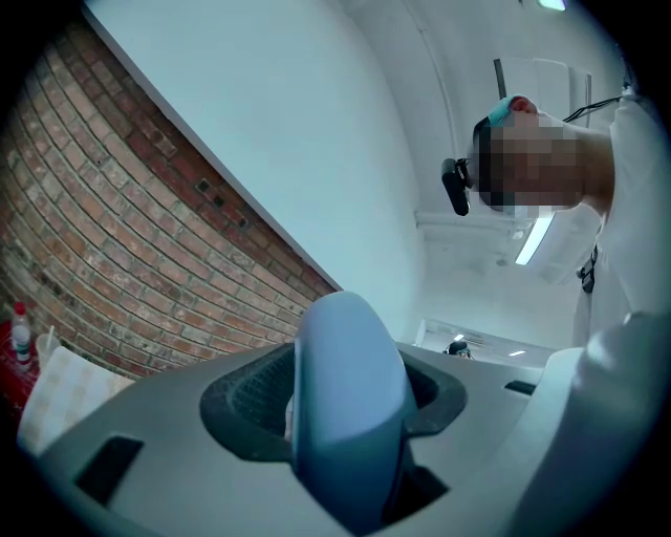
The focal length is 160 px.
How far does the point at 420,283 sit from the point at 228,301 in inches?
130.06

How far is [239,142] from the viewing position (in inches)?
15.46

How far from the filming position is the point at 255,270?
0.66 m

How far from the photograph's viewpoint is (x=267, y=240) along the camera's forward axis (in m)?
0.69

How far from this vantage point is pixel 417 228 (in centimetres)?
218.1

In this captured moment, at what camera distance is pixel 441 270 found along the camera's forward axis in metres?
3.08

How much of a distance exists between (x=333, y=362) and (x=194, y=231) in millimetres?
653

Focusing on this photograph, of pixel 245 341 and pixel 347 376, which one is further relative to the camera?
pixel 245 341

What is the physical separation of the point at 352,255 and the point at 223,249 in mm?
694

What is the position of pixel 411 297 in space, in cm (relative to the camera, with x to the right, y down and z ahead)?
(127.5, 51.7, 251.4)

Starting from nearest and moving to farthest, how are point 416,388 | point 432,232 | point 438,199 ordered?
1. point 416,388
2. point 438,199
3. point 432,232

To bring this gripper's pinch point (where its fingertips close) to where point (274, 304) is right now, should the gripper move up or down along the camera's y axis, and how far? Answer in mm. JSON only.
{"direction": "down", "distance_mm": 140}

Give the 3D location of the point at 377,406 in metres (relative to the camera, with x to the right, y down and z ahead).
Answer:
(0.021, 0.072, 0.064)

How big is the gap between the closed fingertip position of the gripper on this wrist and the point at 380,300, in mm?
1416

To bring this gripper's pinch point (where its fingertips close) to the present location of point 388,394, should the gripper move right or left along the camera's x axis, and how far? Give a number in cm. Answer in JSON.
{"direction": "right", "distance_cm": 2.0}

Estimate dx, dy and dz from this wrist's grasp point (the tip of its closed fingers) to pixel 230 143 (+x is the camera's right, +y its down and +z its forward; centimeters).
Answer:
(-34.7, -45.0, 26.2)

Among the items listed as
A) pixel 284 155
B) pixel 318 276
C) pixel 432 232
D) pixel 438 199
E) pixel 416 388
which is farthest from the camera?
pixel 432 232

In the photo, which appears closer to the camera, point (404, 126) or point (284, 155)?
point (284, 155)

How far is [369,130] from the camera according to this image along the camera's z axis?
3.031ft

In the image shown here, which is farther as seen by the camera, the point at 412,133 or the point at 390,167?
the point at 412,133

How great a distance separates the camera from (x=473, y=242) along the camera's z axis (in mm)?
2114

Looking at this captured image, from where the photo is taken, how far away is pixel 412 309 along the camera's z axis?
9.238 feet

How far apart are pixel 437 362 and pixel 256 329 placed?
81.9cm

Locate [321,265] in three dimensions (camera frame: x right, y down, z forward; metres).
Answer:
(-0.074, -0.005, 0.778)

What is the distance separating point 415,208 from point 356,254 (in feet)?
5.05

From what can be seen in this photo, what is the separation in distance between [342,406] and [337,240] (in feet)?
2.64

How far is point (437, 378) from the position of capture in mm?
61
